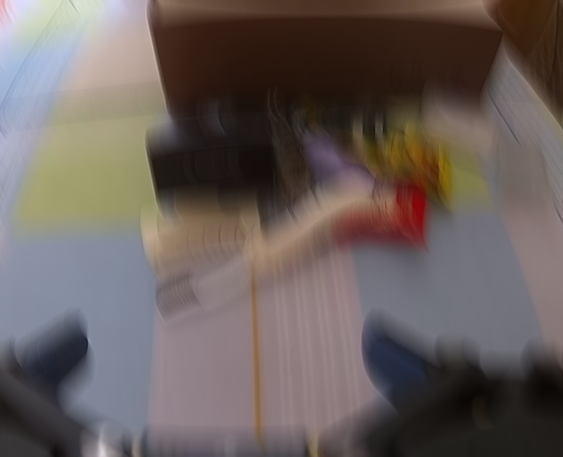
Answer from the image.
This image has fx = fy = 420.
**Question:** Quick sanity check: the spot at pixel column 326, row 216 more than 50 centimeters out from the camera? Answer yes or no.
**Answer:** No

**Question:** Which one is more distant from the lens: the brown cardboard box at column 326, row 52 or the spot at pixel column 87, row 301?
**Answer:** The brown cardboard box at column 326, row 52

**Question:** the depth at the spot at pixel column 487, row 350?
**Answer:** 27.4 centimeters

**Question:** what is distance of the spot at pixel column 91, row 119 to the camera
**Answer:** 40.1 centimeters

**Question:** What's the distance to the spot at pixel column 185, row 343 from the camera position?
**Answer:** 27.8 centimeters

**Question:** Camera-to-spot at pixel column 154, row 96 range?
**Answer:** 42.2 centimeters

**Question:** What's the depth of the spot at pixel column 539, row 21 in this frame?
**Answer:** 84.7 centimeters

